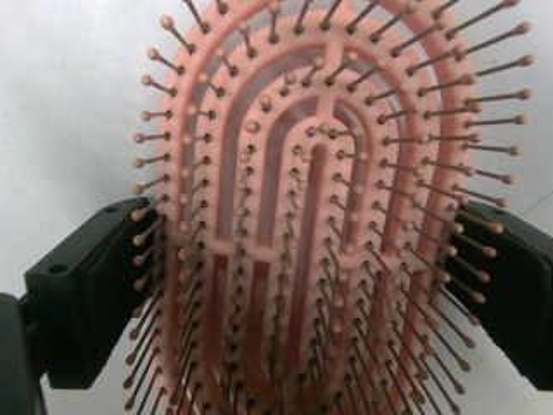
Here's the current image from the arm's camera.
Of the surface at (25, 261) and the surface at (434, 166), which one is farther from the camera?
surface at (25, 261)
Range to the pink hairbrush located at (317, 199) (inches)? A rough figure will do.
3
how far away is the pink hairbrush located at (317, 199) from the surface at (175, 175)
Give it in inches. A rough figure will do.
1
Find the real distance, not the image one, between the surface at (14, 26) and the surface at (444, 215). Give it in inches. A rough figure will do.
4
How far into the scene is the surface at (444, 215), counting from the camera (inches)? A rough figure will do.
3
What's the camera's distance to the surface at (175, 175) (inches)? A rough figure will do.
3
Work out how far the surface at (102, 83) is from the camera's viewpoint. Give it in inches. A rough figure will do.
4
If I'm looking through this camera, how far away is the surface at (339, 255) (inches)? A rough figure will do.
3
